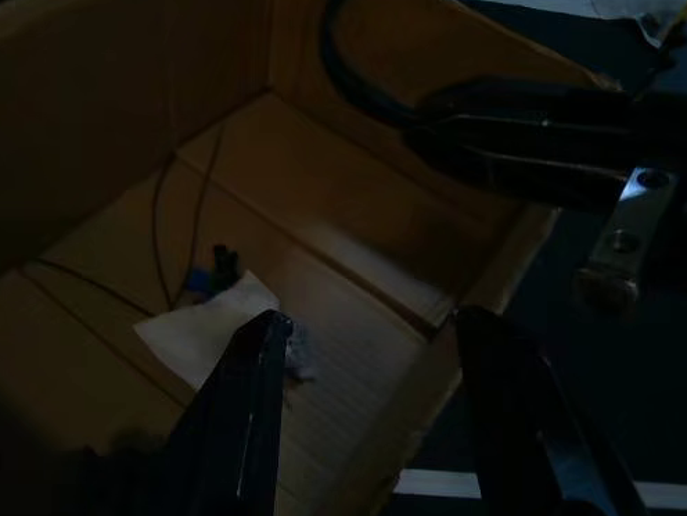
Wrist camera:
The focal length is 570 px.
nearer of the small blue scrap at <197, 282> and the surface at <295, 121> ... The small blue scrap at <197, 282>
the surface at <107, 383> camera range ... 13.9 inches
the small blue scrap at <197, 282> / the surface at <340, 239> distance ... 4.5 inches
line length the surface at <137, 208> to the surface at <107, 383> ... 5.5 inches
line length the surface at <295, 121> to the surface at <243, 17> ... 3.9 inches
